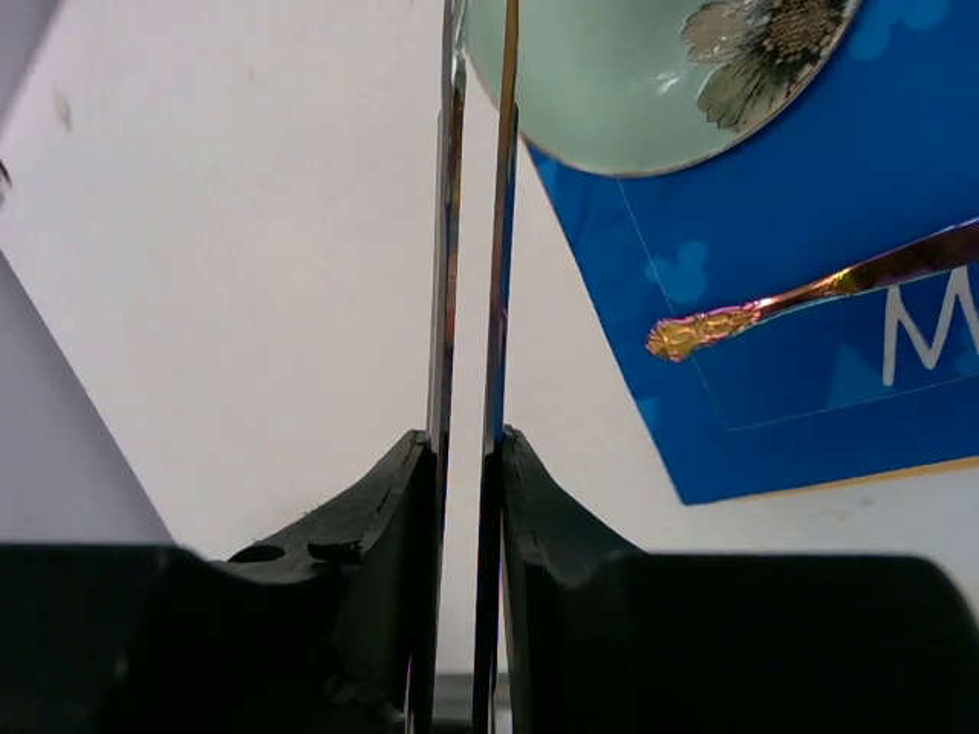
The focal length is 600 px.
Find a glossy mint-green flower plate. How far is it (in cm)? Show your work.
Pixel: (637, 87)
Opposite edges: (517, 87), (803, 87)
Apparent size = 803 − 517 = 286 px
True size ≈ 14.5 cm
Distance = focal length × true size ÷ apparent size = 600 × 14.5 ÷ 286 = 30.4 cm
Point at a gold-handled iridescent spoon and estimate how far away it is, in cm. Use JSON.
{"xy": [950, 248], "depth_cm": 27.1}
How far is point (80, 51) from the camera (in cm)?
52.6
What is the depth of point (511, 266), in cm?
38.7
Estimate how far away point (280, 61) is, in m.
0.42
